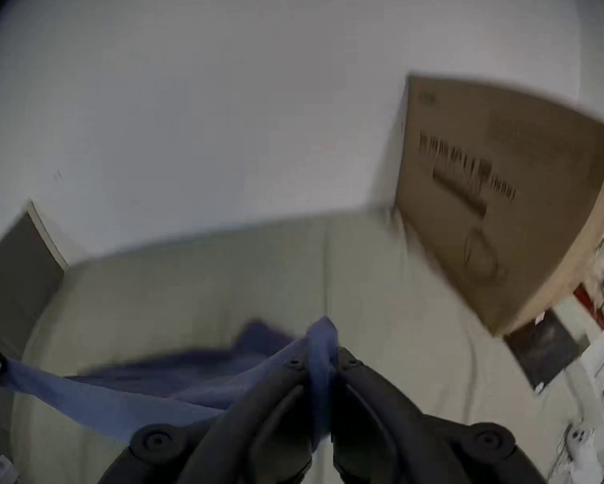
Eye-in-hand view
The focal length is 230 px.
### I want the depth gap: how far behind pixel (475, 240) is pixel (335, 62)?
7.6 centimetres

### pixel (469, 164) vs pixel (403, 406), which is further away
pixel (469, 164)

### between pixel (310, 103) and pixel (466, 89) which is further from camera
pixel (310, 103)

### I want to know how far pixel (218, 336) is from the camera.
41.7 centimetres

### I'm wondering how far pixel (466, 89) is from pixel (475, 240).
35.3 centimetres

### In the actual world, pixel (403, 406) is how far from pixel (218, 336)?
43.7 centimetres

